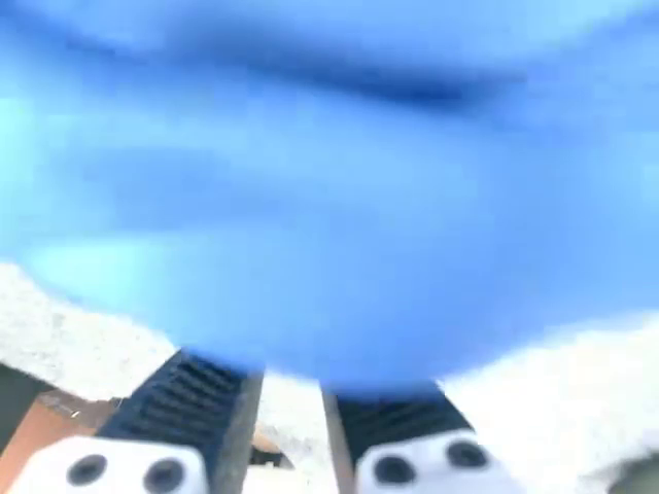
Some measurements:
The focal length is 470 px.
<question>Give me the depth of pixel (325, 478).</question>
<answer>Roughly 248 mm.</answer>
<question>At what distance from the camera does pixel (543, 391) appear?</question>
<answer>Approximately 178 mm.</answer>
<question>Give the depth of pixel (133, 462) relative to the camera.</question>
<answer>About 74 mm from the camera.</answer>
<question>whats closer to the camera pixel (151, 467) or pixel (74, 388)</question>
<answer>Should be pixel (151, 467).</answer>
<question>Please give distance of pixel (325, 478) from pixel (543, 391).</question>
<answer>~127 mm</answer>
